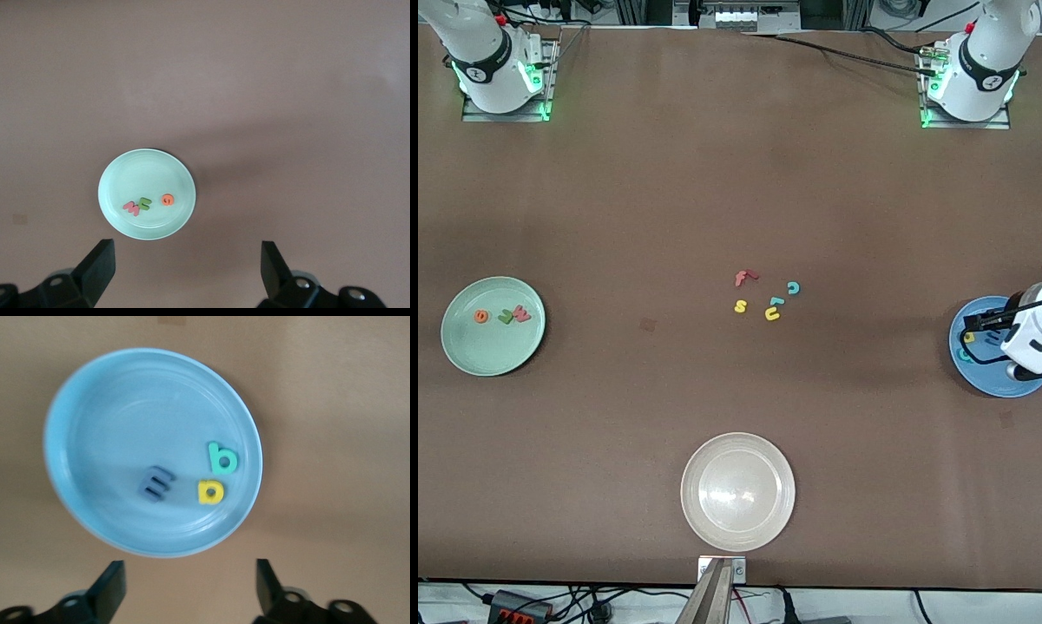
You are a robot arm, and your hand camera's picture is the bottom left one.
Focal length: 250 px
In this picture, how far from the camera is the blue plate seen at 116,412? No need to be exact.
23 centimeters

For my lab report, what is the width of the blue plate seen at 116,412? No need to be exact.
20 centimeters

